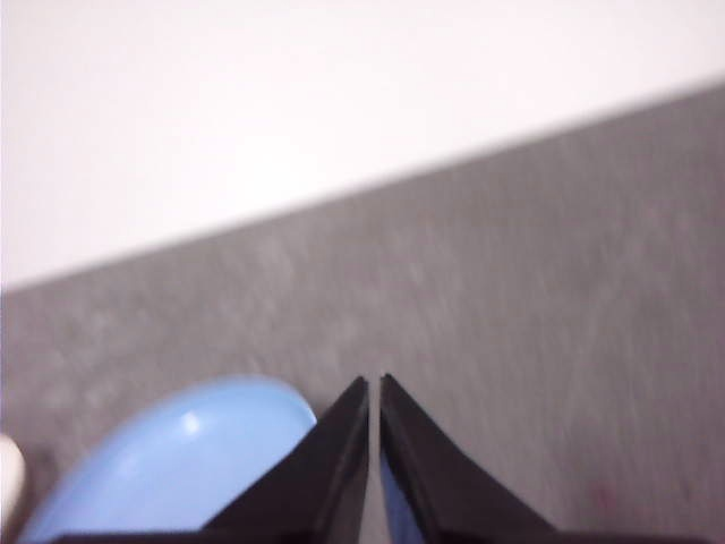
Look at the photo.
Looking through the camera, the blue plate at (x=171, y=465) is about 0.37 m away.
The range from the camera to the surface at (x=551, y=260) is 0.46 m.
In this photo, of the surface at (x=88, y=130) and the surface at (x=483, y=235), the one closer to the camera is the surface at (x=483, y=235).
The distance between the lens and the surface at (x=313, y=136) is 0.69 m.
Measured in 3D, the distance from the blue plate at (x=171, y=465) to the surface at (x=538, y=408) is 0.26 m.
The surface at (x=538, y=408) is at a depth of 0.32 m.
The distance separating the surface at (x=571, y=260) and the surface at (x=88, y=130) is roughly 0.63 m.
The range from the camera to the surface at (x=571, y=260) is 0.45 m.
